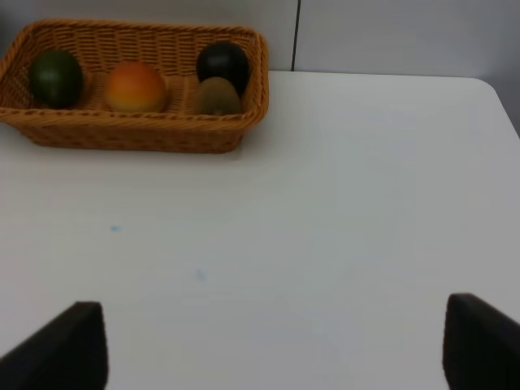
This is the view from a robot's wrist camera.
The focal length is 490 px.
How far are the fingers' ends from the light basket at pixel (138, 134) (centimetres)?
Something like 38.4 centimeters.
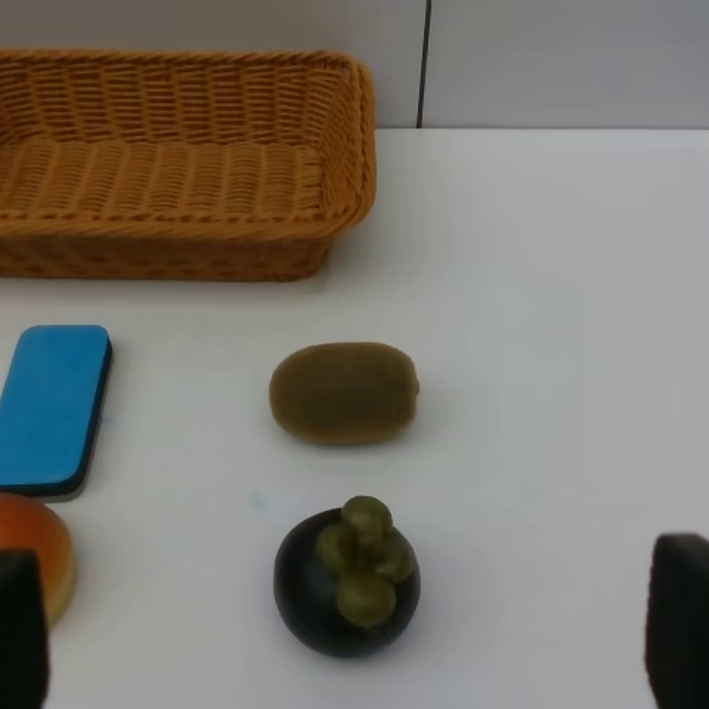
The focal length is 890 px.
How far are the fingers' ends from the kiwi at pixel (341, 392) (centimetres)?
Something like 33.3 centimeters.
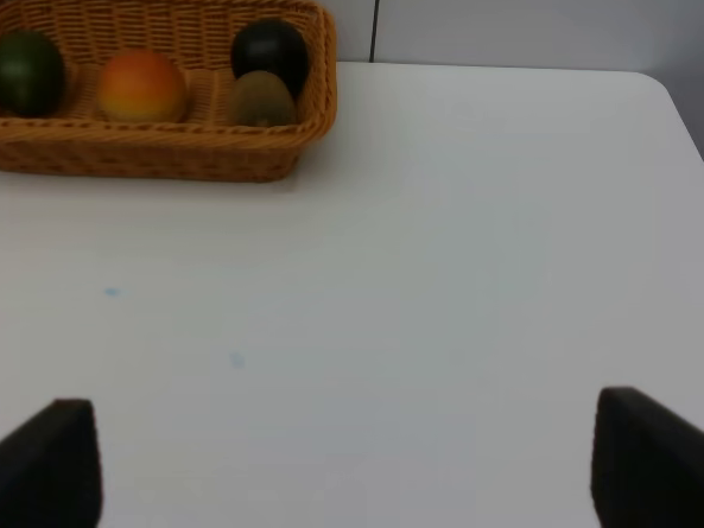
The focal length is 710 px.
How far are the fingers' ends from the orange-tan basket at pixel (133, 148) (centimetres)?
Something like 37.7 centimeters.
